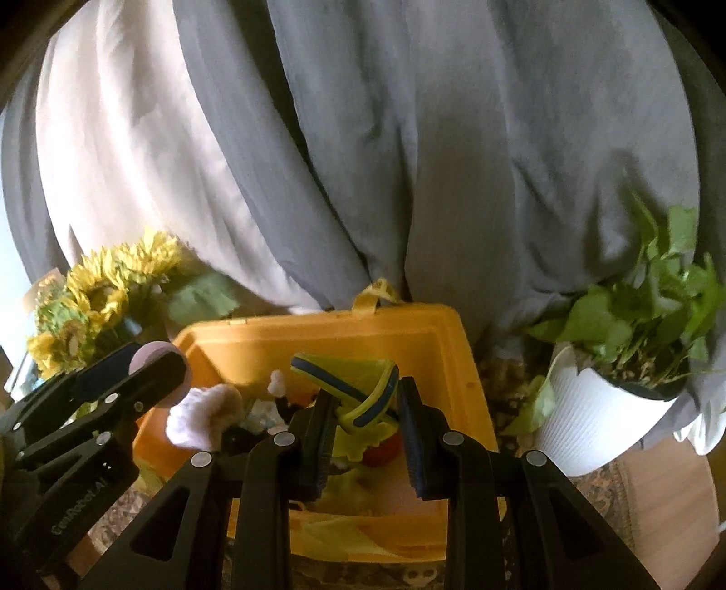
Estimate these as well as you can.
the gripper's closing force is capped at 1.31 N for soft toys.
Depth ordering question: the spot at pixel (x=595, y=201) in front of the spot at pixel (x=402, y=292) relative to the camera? Yes.
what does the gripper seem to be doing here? it seems to be picking up or dropping a soft toy at the bin.
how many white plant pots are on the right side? just one
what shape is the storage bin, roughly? rectangular with rounded corners
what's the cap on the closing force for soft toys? the closing force is capped at 1.31 N.
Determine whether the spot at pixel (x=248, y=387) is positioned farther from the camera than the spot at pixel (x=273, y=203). Yes.
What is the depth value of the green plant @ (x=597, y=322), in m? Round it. About 0.12 m.
